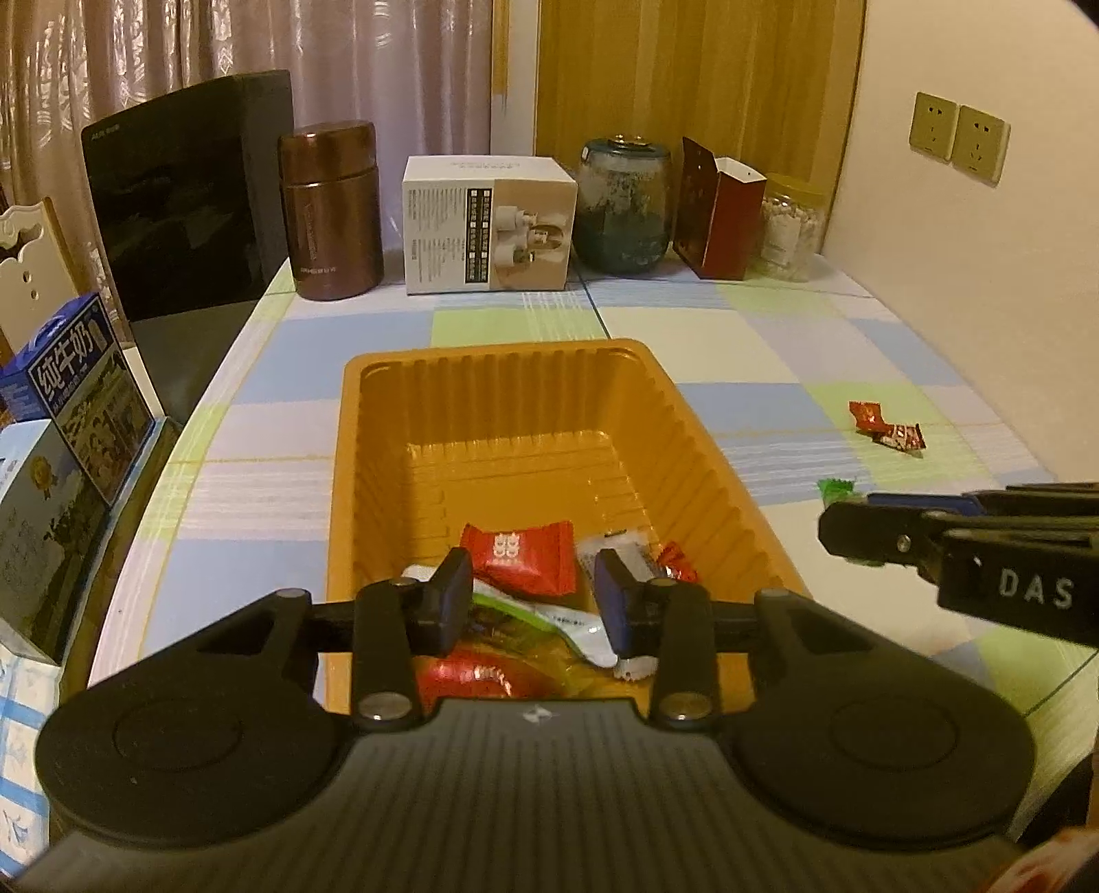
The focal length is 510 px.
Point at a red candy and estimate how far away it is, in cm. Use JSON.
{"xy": [519, 552], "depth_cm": 26.8}
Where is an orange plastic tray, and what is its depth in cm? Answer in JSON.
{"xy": [481, 384], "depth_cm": 35.6}
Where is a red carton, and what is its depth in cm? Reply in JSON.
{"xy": [722, 209], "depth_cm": 55.5}
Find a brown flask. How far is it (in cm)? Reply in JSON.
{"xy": [332, 213], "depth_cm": 48.7}
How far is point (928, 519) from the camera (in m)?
0.117
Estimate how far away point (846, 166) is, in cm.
64.7
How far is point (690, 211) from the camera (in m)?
0.614
